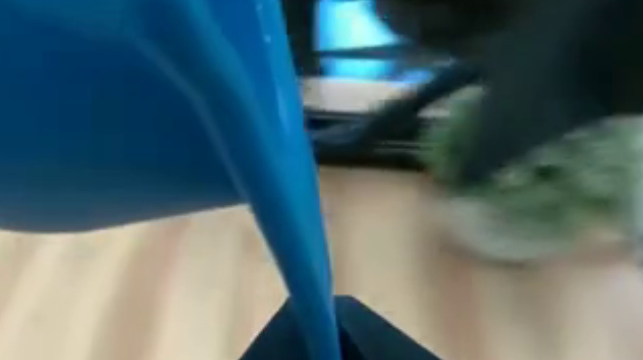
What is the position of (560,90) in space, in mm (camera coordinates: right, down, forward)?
(46, -17, 135)

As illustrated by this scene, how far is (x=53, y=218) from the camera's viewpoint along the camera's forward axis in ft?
0.25

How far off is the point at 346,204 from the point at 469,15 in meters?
0.41

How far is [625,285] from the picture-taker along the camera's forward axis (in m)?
0.53

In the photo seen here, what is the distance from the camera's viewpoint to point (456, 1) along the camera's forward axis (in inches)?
7.25

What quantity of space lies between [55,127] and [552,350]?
45.2 centimetres

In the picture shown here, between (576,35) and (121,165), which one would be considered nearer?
(121,165)

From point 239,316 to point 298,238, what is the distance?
40.5 cm

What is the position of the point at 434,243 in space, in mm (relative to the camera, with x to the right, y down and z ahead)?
(90, 52, 548)

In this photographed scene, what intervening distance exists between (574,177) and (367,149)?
0.22 metres

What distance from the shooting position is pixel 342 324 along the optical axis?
0.09 meters

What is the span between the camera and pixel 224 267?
0.51 m

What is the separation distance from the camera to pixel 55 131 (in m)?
0.07

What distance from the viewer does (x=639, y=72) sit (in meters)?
0.15

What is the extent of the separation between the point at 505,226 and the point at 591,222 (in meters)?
0.06

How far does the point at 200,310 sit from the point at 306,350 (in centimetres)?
39.8

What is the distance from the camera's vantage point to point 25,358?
0.41 m

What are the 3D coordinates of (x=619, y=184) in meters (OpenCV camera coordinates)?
(0.195, 0.003, 0.454)

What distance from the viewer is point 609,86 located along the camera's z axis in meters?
0.14
